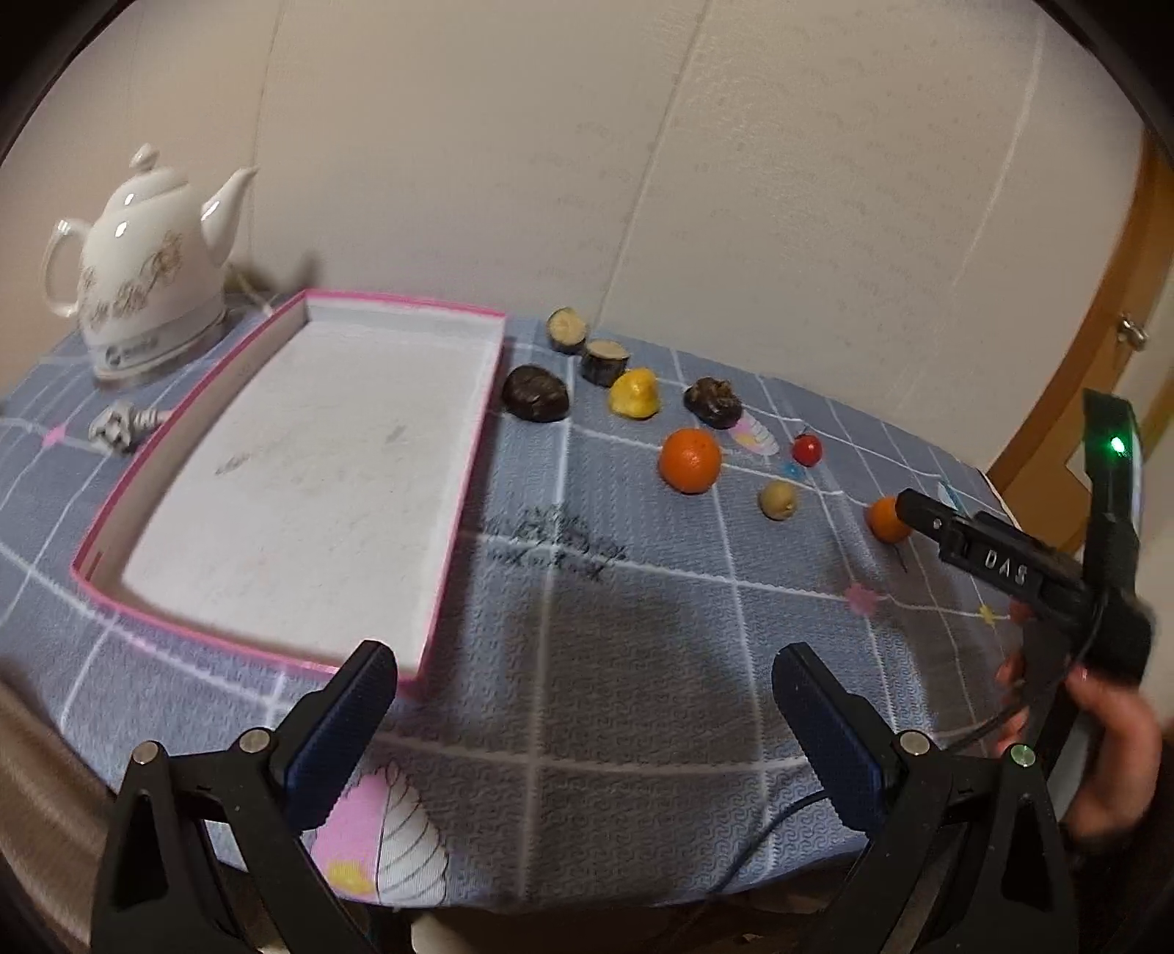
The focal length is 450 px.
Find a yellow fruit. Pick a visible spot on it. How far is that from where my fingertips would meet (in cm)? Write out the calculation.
Where the fingertips would meet: at (582, 628), depth ≈ 13.1 cm
Yellow fruit: at (635, 393), depth ≈ 31.8 cm
Forward = object depth - fingertip depth = 31.8 - 13.1 = 18.7 cm
Right of the fingertips ≈ 3.8 cm
Down from the fingertips ≈ -11.9 cm
Total distance = √(forward² + right² + down²) = √(18.7² + 3.8² + (-11.9)²) = 22.5 cm
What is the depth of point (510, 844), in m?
0.126
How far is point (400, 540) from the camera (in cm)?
20.4
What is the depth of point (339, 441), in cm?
23.7
